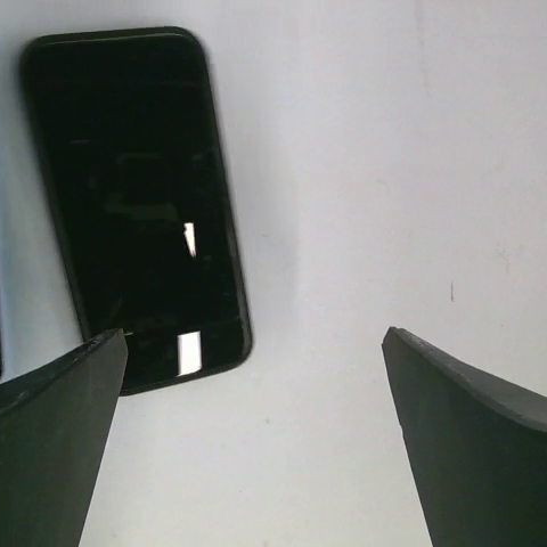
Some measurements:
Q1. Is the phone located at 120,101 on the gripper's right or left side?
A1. left

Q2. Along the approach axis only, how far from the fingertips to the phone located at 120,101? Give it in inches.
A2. 3.6

